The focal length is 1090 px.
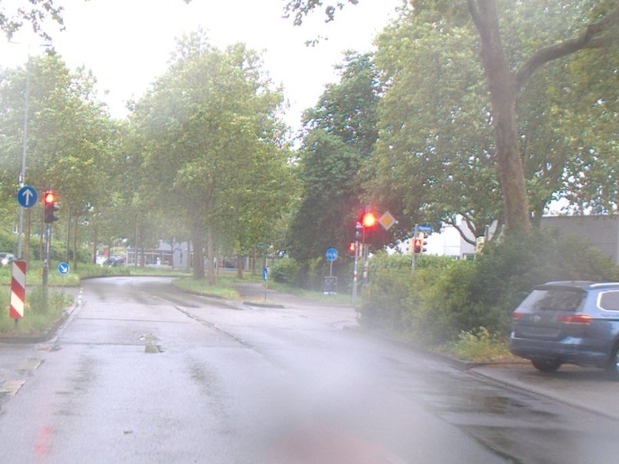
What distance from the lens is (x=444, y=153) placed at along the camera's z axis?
55761 millimetres

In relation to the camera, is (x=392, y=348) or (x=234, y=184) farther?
(x=234, y=184)

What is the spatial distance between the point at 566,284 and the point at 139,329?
10108mm

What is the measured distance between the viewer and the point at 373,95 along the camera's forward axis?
71798 millimetres

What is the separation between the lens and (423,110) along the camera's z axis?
184 feet

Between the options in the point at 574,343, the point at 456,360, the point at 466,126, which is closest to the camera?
the point at 574,343

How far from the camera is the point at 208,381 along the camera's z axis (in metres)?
14.1

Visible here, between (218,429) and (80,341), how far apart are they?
10454 millimetres

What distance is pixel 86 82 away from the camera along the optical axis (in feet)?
258

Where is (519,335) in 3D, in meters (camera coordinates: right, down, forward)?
(3.32, 1.57, 17.70)

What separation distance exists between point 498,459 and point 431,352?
12146mm

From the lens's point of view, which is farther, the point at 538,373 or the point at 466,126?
the point at 466,126

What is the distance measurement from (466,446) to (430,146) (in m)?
47.0

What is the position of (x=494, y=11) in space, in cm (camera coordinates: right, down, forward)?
(373, -425, 2273)

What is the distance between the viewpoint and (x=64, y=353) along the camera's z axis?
1957 cm

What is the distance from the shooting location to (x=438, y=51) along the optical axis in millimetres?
55693

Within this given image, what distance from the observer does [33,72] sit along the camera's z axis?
206ft

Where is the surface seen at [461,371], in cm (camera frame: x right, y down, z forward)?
(246, 216, 1799)

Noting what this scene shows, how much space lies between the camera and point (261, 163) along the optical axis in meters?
64.3

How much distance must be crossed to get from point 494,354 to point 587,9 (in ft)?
31.6

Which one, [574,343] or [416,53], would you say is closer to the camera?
[574,343]

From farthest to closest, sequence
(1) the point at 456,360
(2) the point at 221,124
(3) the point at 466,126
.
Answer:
1. (2) the point at 221,124
2. (3) the point at 466,126
3. (1) the point at 456,360

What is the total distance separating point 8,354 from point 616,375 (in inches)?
385
